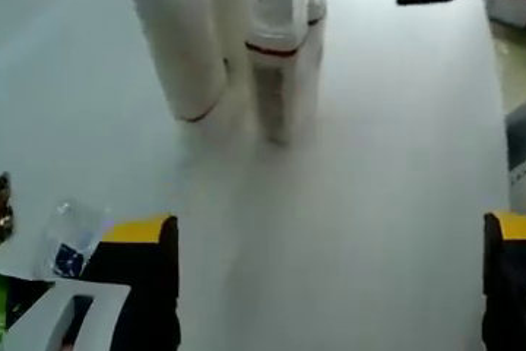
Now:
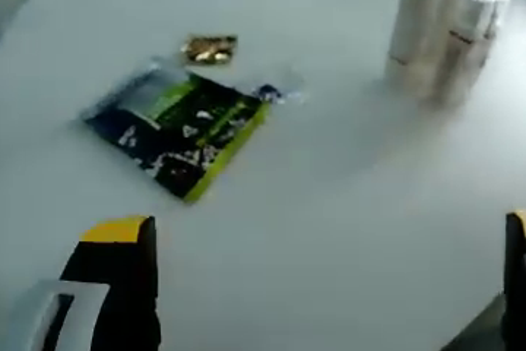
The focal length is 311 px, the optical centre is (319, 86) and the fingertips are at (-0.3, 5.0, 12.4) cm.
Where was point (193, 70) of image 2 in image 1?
out of view
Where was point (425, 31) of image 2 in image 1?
[210, 59]
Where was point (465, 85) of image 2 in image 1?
[307, 104]
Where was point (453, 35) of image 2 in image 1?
[256, 50]
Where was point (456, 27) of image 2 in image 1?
[256, 35]
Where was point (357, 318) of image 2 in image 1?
out of view
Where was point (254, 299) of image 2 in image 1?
out of view
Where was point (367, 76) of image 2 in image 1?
[167, 160]
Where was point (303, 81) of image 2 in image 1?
[97, 214]
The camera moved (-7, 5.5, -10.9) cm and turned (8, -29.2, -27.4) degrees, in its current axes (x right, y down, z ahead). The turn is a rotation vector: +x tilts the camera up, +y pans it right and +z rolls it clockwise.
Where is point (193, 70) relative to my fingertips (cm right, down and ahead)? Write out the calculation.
In image 1: out of view, so can't triangulate
Estimated depth ≈ 30.6 cm
Right of the camera ≈ -13.1 cm
Down from the camera ≈ -1.6 cm
From the fingertips = (right, down, depth) − fingertips = (-13.1, -1.6, 30.6) − (-0.3, 5.0, 12.4) = (-12.8, -6.6, 18.2) cm
Is that point where the fingertips would close? no
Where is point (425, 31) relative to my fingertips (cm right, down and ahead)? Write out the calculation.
In image 1: (210, 59)
Lens distortion: small
Corrected for the turn = (210, 59) rotated by (-8, 29.2, 27.4) degrees = (381, 94)
Disparity in y = 94 − 31 = 63 px
Pixels from centre = 94 − 86 = 8 px
Depth = (focal length × move down − pixels from centre × move ahead) / disparity = (311 × 5.5 − 8 × (-10.9)) / 63 = (1710.5 − (-87.2)) / 63 = 1797.7 / 63 = 28.5 cm
Right of the camera ≈ 10.4 cm
Down from the camera ≈ -5.3 cm
From the fingertips = (right, down, depth) − fingertips = (10.4, -5.3, 28.5) − (-0.3, 5.0, 12.4) = (10.7, -10.3, 16.1) cm
Is that point where the fingertips would close? no
